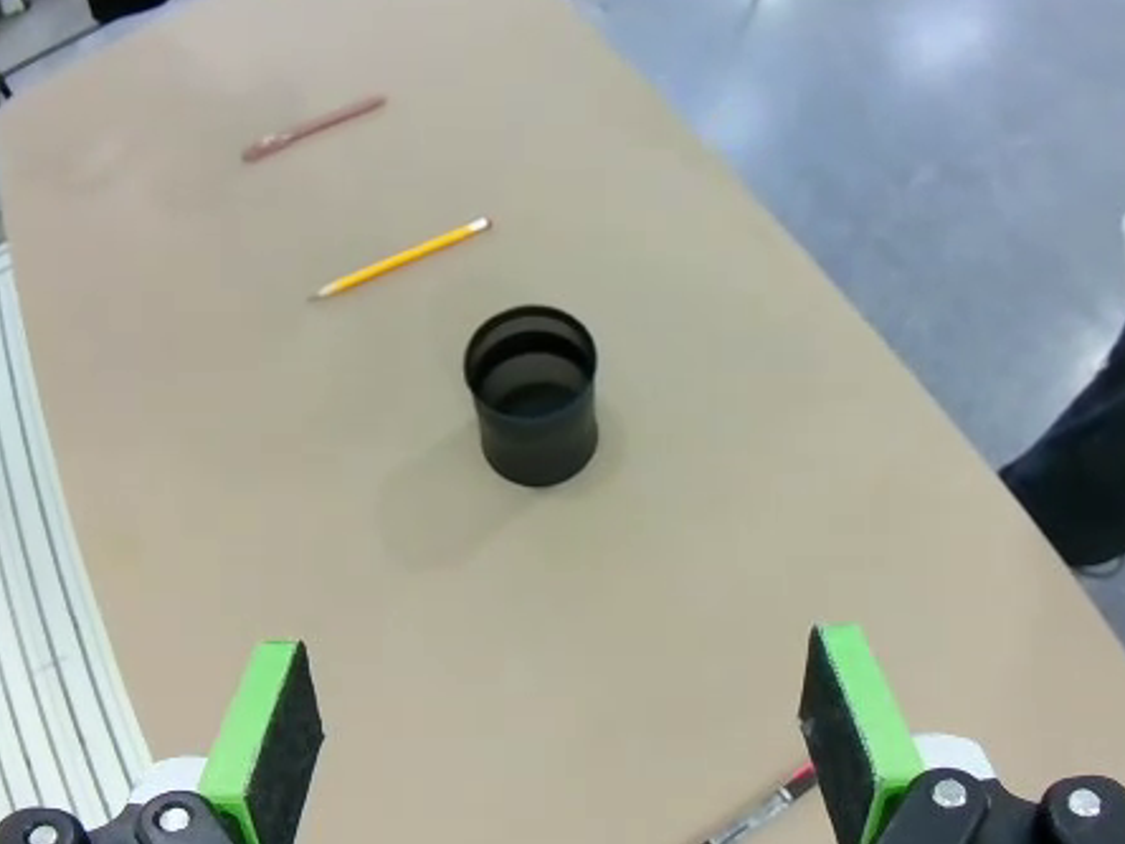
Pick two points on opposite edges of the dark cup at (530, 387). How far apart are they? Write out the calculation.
True size ≈ 11.9 cm
Opposite edges: (530, 307), (530, 485)
Size in the image = 485 − 307 = 178 px
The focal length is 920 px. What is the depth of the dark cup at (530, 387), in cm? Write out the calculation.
Distance from the camera = focal length × true size ÷ size in the image = 920 × 11.9 ÷ 178 = 61.5 cm
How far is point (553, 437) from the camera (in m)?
0.57
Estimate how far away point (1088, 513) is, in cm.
97.5
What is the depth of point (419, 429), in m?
0.65
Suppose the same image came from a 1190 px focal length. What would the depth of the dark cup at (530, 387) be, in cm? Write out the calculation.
Distance from the camera = focal length × true size ÷ size in the image = 1190 × 11.9 ÷ 178 = 79.6 cm
